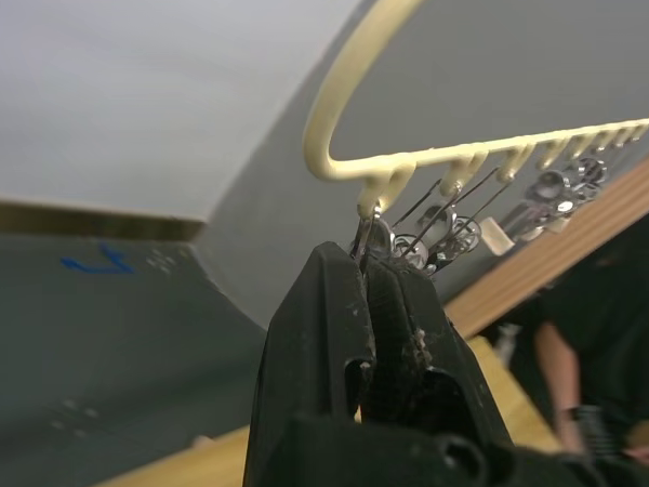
**If you measured straight from the point at (478,377) to the point at (485,149) with a ruler, what would you get in cm?**
Estimated: 8.7 cm.

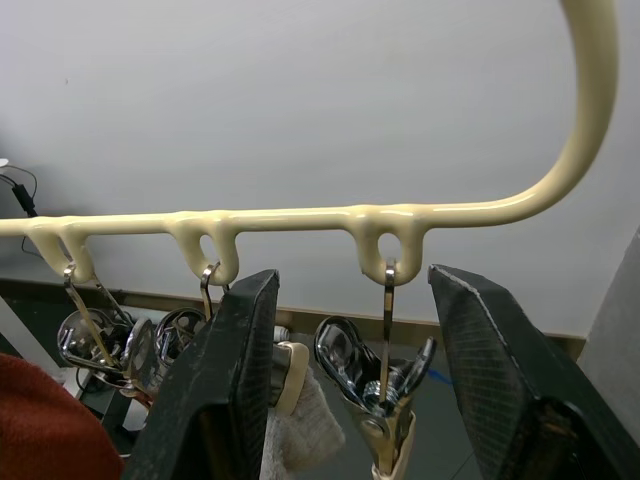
**If you measured straight from the point at (528,333) to the point at (498,214) with a ruler, what would you get in cm?**
Estimated: 3.9 cm.

